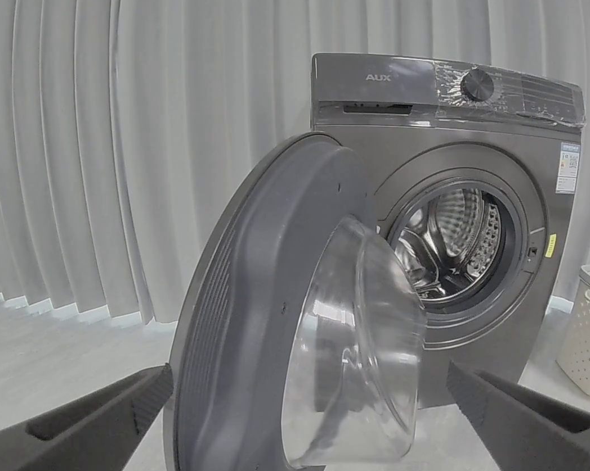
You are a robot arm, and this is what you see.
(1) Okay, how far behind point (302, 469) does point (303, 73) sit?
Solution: 62.0 centimeters.
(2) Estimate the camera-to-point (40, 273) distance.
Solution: 114.4 centimeters.
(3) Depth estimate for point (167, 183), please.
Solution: 96.8 centimeters.
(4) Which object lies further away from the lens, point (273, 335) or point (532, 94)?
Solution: Point (532, 94).
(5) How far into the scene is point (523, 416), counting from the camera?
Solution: 5.6 centimeters.
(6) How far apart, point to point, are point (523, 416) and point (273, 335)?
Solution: 14.6 centimeters.
